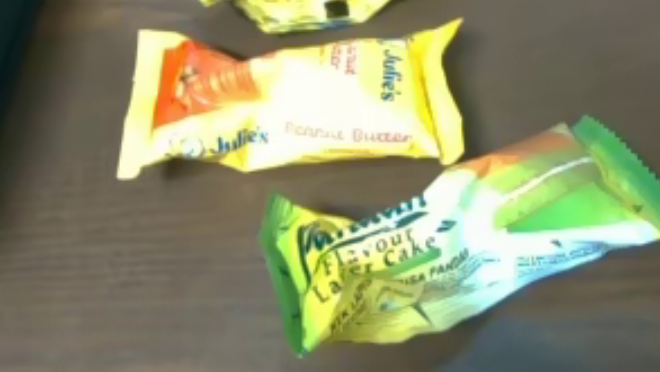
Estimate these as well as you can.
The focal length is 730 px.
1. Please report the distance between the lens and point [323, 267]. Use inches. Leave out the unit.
7.9
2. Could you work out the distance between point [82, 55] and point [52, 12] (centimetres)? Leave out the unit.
3.7
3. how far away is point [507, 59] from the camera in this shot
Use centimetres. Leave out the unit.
27.2
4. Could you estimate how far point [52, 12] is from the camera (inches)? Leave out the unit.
12.9
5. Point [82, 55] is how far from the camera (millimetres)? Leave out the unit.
308
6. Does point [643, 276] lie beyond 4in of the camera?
yes
